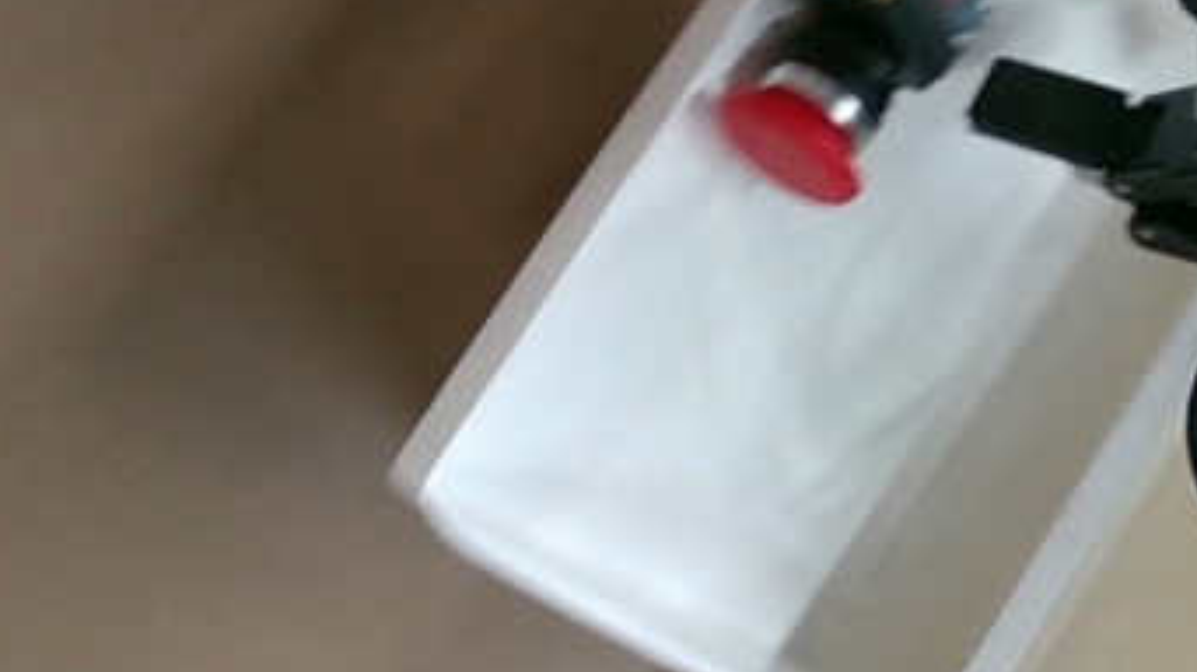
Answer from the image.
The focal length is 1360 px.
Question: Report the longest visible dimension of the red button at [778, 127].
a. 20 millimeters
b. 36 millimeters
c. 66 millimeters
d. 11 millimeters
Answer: b.

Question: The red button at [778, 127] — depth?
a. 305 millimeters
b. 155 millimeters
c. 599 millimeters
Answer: a.

